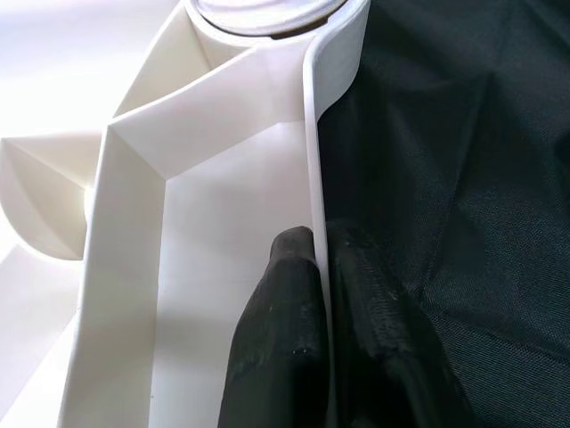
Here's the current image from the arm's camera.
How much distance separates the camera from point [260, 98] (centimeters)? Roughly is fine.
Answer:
around 13 cm
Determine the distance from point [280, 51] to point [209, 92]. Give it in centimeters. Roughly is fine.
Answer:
around 3 cm
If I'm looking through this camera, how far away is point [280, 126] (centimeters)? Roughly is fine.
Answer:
around 14 cm
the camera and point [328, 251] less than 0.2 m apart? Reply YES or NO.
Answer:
YES
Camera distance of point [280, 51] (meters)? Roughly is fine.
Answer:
around 0.12 m
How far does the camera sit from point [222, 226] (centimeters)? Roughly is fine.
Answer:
around 15 cm
